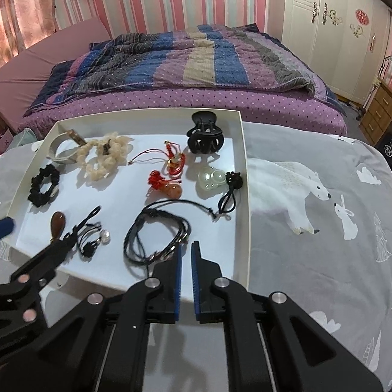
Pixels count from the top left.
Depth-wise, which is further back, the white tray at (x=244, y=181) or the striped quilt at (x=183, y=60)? The striped quilt
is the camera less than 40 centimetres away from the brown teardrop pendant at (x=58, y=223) Yes
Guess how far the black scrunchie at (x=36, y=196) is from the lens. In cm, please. 19.9 centimetres
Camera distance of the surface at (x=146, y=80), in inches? 31.6 inches
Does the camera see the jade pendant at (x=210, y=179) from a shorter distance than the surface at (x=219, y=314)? No
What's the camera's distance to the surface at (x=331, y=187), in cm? 21.2 centimetres
